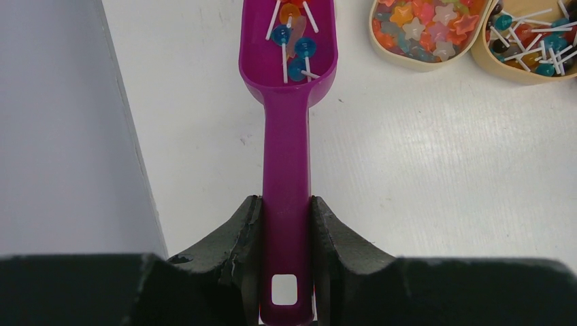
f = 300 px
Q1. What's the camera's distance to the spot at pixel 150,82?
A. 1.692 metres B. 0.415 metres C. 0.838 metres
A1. B

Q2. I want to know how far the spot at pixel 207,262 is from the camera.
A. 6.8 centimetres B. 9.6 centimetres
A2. A

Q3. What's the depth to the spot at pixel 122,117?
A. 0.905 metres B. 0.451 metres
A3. B

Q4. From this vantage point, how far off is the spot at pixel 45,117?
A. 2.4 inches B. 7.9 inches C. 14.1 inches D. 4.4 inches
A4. C

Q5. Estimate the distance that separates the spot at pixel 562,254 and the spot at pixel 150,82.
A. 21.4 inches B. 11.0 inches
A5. A

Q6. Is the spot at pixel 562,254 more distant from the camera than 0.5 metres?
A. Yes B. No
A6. B

